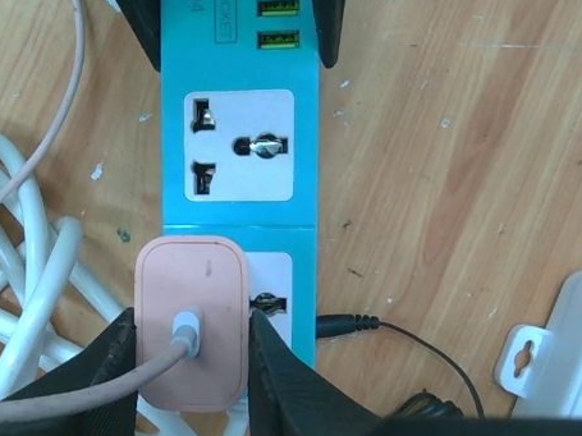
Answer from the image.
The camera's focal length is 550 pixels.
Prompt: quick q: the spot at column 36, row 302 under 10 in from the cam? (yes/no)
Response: yes

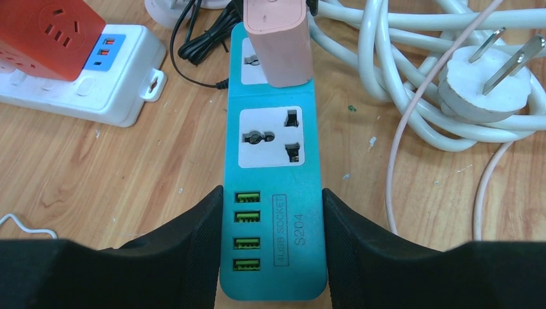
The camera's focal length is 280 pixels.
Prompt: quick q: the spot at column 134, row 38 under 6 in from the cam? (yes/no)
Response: no

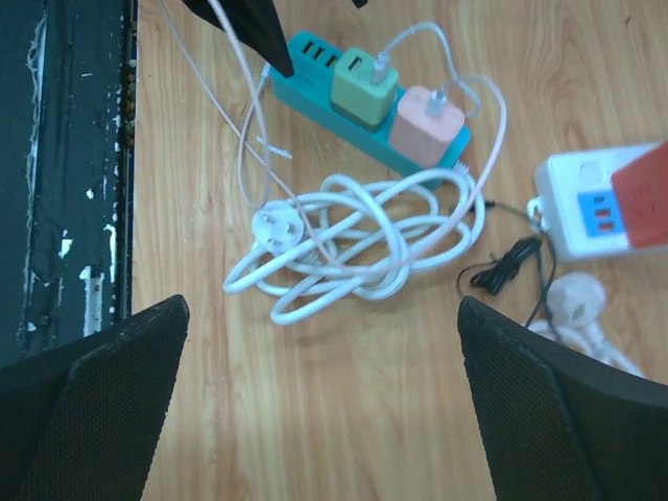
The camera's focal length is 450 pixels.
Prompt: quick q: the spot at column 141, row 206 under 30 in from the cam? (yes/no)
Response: yes

